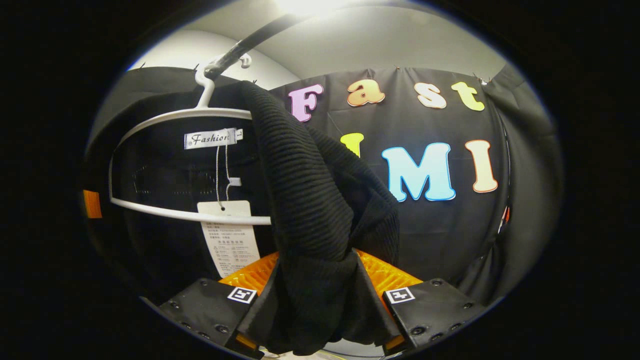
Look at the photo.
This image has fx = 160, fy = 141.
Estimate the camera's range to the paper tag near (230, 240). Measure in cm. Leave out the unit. 12.2
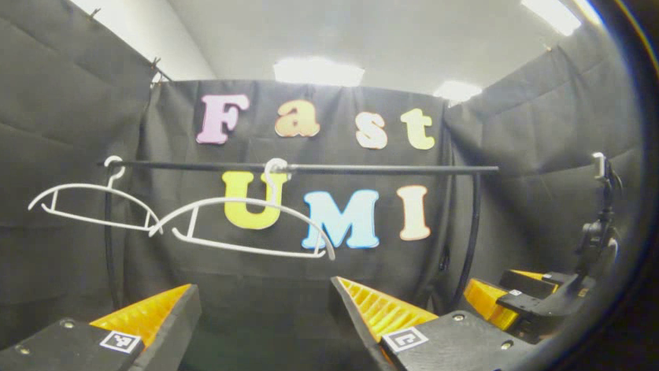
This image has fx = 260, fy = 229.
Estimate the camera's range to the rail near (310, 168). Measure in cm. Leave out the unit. 45.1
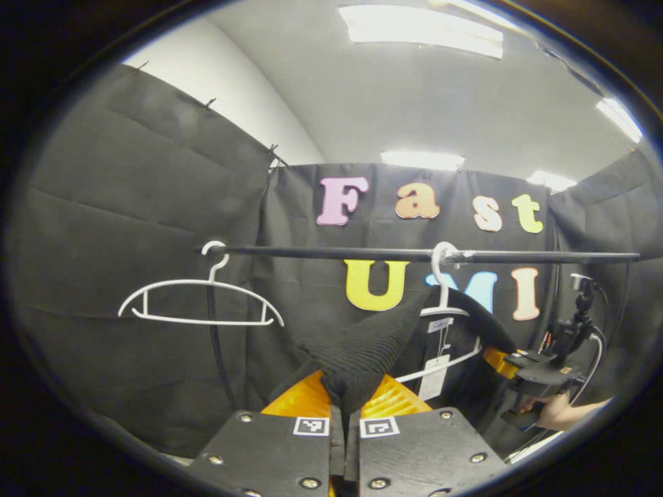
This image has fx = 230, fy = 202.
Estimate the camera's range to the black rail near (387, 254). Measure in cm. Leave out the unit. 28.7
